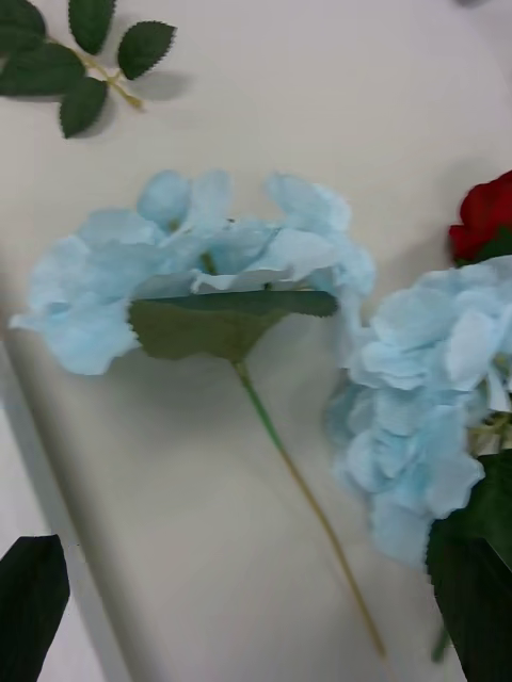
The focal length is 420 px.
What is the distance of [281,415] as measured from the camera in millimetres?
261

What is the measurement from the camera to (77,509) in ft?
0.745

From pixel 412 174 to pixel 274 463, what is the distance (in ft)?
0.787

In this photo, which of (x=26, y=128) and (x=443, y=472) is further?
(x=26, y=128)

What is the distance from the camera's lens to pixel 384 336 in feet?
0.803

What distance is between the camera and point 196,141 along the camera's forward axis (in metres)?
0.288

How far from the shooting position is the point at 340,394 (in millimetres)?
271

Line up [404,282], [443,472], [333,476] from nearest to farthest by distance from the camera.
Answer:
1. [443,472]
2. [333,476]
3. [404,282]

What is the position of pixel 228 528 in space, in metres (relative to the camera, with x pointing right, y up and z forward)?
(-0.014, -0.108, 0.241)

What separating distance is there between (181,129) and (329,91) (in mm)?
122

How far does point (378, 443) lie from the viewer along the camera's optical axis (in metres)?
0.236

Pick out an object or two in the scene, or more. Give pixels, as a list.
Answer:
- blue flower [197,266]

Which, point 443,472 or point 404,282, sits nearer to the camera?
point 443,472

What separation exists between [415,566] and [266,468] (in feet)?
0.361

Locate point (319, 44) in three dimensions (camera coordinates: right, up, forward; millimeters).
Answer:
(52, 236, 328)

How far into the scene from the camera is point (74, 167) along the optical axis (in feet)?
0.875

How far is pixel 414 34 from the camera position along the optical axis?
13.82 inches

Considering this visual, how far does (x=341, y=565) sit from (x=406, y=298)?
165 millimetres
